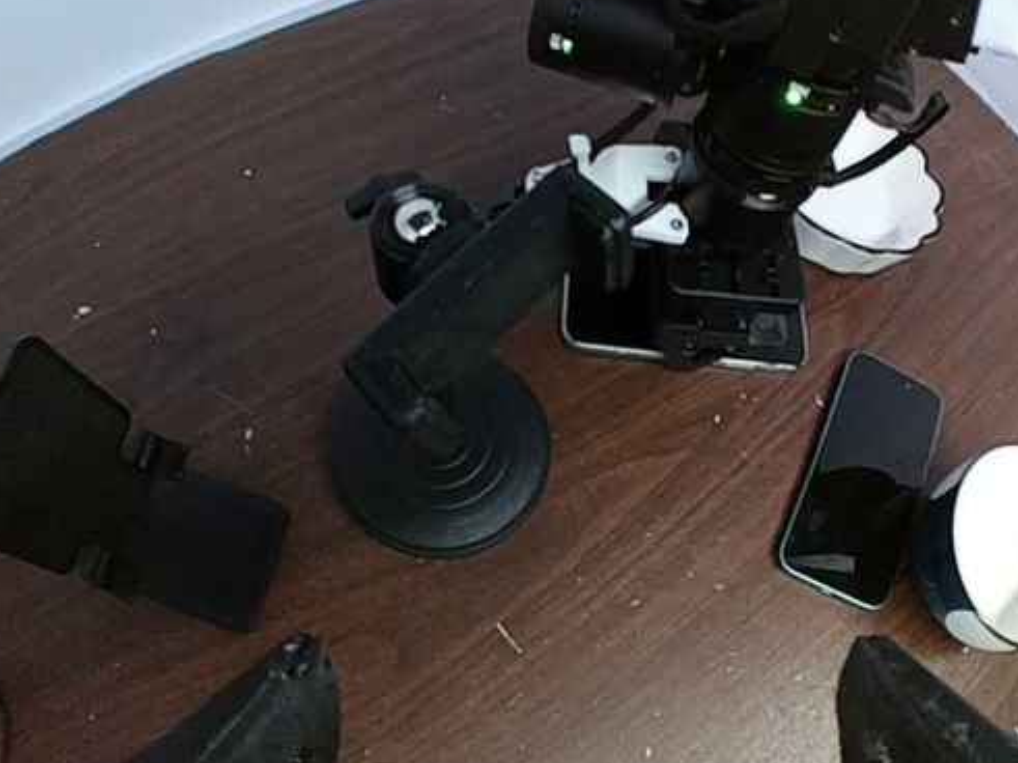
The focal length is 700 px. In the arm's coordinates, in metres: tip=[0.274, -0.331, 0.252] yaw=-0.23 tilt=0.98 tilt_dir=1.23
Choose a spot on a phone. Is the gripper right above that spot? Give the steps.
Phone: at (846, 531)
Going straight down, the gripper lands at: (509, 692)
Error right in the picture ≈ 0.179 m
Error up in the picture ≈ 0.080 m
Picture right, in the arm's axes = (cos(yaw), sin(yaw)) = (cos(-0.23), sin(-0.23)) = (0.974, -0.228)
Picture up, in the arm's axes = (-sin(yaw), cos(yaw)) = (0.228, 0.974)
Move = error right * picture right + error up * picture up = 0.179 * (0.974, -0.228) + 0.080 * (0.228, 0.974) = (0.193, 0.037) m
Target = tip + move = (0.274, -0.331) + (0.193, 0.037) = (0.467, -0.294) m
Distance to move = sqrt(0.193^2 + 0.037^2) = 0.197 m
Lined up (within 0.02 m)? 0.197 >= 0.02, so no
